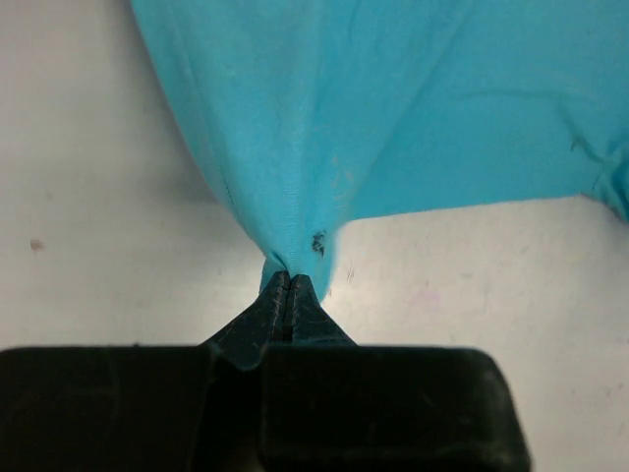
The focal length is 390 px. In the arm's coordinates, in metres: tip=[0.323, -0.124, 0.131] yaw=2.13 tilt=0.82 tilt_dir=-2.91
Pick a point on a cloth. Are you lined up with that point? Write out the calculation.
Cloth: pixel (326, 113)
Going straight down, the gripper lands at: (246, 245)
Error right in the image: about 0.051 m
Error up in the image: about 0.085 m
Image right, in the arm's axes = (cos(yaw), sin(yaw)) = (cos(2.13), sin(2.13)) = (-0.531, 0.848)
Image up, in the arm's axes = (-sin(yaw), cos(yaw)) = (-0.848, -0.531)
Move = error right * image right + error up * image up = 0.051 * (-0.531, 0.848) + 0.085 * (-0.848, -0.531) = (-0.099, -0.002) m
Target = tip + move = (0.323, -0.124) + (-0.099, -0.002) = (0.224, -0.126) m
Length of the move = sqrt((-0.099)^2 + (-0.002)^2) = 0.099 m
Lined up (within 0.02 m)? 0.099 >= 0.02, so no
